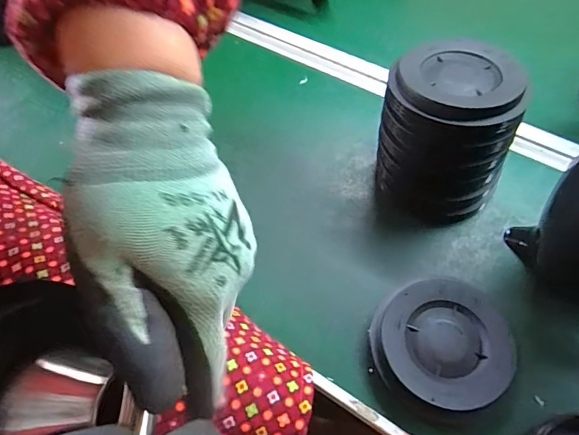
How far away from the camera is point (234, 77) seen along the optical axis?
22.14 inches

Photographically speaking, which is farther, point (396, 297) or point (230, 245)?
point (396, 297)

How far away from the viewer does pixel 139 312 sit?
0.553 feet

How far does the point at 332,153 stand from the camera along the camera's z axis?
1.650ft

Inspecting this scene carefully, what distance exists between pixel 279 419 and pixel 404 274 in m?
0.196

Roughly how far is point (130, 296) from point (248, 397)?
148mm

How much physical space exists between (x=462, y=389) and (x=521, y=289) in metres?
0.128

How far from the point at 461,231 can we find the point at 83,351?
1.197 feet

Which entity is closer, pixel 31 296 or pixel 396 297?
pixel 31 296

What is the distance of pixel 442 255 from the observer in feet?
1.412

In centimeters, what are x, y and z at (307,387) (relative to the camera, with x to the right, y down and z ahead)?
(1.2, 11.7, 29.9)

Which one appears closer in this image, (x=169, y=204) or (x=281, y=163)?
(x=169, y=204)

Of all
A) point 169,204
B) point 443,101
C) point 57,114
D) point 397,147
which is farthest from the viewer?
point 57,114

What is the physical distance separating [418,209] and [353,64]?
0.769 ft

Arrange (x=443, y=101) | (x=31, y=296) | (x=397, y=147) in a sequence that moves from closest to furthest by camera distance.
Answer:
(x=31, y=296) → (x=443, y=101) → (x=397, y=147)

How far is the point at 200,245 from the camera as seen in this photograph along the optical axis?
7.16 inches

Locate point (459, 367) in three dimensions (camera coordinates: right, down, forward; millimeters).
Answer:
(140, 124, 360)

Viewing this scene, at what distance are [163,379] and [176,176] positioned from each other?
0.081m

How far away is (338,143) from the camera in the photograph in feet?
1.674

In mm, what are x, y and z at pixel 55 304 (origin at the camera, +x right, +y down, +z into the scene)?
(-115, 43, 214)

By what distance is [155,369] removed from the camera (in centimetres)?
16.2

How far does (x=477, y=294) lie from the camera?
38.5 centimetres

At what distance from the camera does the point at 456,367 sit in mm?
360
